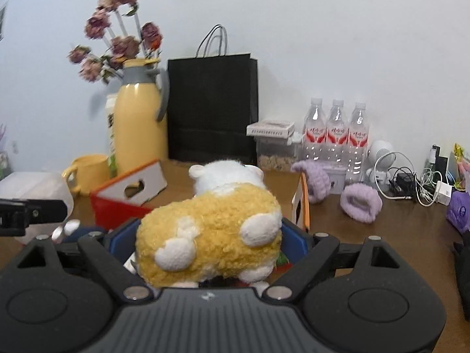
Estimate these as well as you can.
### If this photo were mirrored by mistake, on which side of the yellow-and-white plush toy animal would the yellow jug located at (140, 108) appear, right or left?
Right.

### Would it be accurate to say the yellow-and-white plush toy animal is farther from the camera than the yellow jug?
No.

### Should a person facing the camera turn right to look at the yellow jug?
Yes.

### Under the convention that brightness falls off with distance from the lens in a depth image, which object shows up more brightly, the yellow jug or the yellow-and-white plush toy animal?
The yellow-and-white plush toy animal.

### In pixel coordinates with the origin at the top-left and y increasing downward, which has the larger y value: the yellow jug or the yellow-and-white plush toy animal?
The yellow-and-white plush toy animal.

